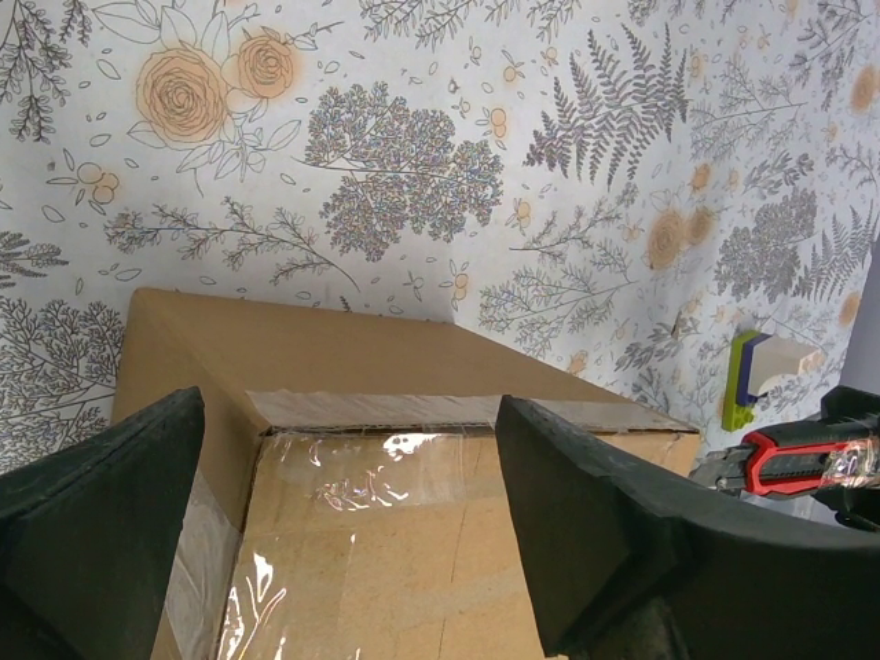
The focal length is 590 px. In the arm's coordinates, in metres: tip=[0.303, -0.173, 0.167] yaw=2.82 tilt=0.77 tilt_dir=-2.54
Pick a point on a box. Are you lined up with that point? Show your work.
Box: at (344, 384)
Going straight down, the gripper lands at: (307, 381)
Gap right in the image: about 0.017 m
Gap up in the image: about -0.008 m
Image right, in the arm's axes = (cos(yaw), sin(yaw)) = (cos(2.82), sin(2.82)) = (-0.949, 0.316)
Image up, in the arm's axes = (-sin(yaw), cos(yaw)) = (-0.316, -0.949)
Move = gap right * image right + gap up * image up = 0.017 * (-0.949, 0.316) + (-0.008) * (-0.316, -0.949) = (-0.014, 0.013) m
New position = tip + move = (0.303, -0.173) + (-0.014, 0.013) = (0.289, -0.160) m
Distance to move = sqrt((-0.014)^2 + 0.013^2) = 0.019 m
Lined up (within 0.02 m)? 0.019 < 0.02, so yes
